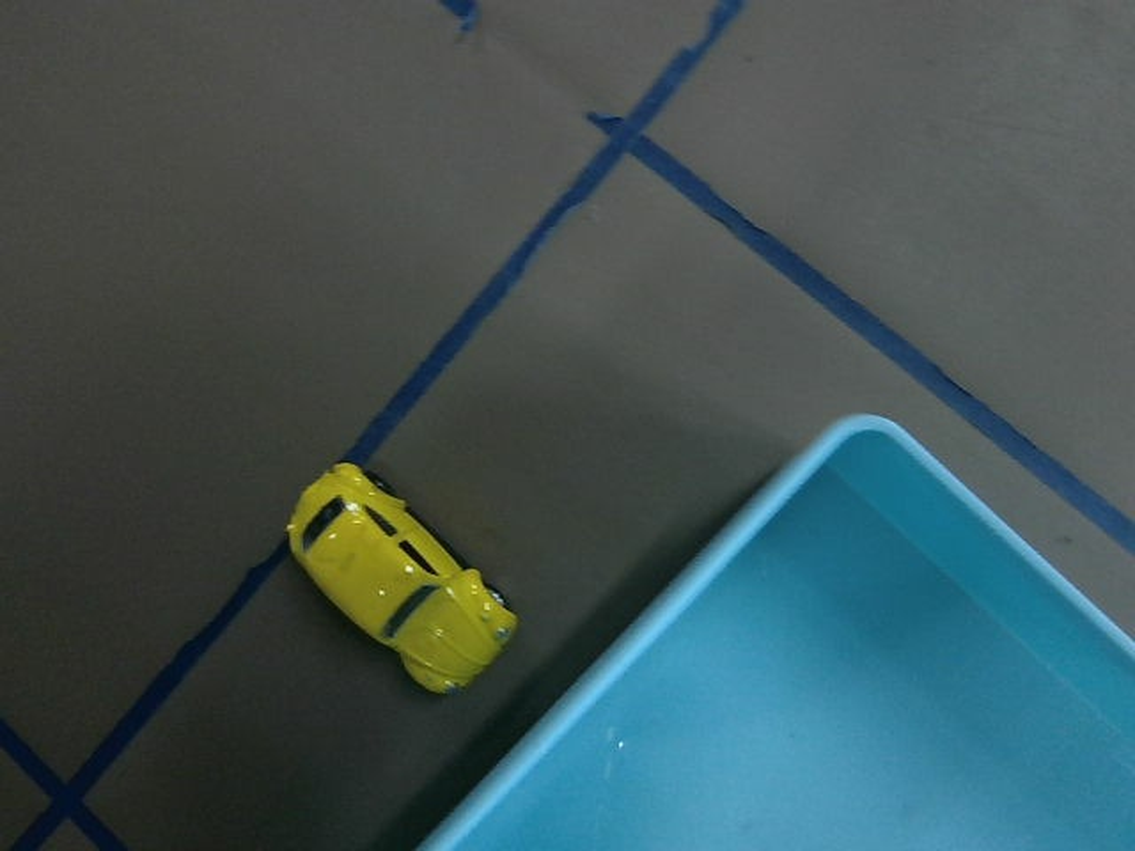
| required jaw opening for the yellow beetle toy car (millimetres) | 46 |
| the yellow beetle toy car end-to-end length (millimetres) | 105 |
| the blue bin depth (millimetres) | 340 |
